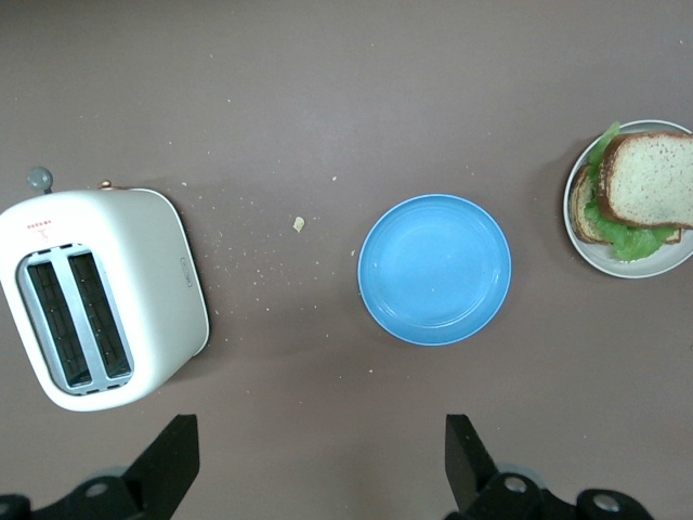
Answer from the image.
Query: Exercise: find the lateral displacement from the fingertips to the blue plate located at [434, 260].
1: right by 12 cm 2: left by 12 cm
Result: 1
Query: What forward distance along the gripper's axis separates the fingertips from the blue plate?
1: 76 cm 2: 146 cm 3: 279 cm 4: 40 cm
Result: 4
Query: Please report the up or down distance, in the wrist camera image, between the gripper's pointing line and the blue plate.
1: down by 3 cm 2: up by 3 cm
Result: 2
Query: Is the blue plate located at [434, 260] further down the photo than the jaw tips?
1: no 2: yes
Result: 1
